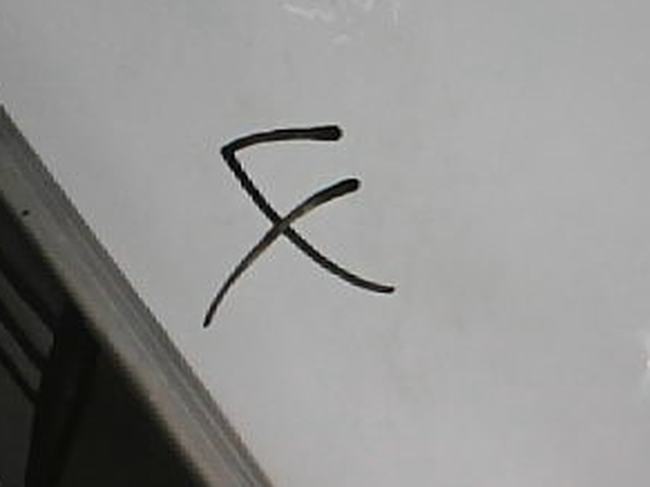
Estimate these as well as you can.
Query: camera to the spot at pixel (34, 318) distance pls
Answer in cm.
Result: 56
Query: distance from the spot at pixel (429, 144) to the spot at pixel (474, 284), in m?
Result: 0.05
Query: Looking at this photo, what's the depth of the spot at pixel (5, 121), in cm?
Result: 43
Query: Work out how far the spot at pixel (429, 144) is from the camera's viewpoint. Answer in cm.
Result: 35
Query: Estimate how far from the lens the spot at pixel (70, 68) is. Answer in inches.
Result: 16
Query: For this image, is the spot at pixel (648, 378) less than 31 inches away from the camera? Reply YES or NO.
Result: YES
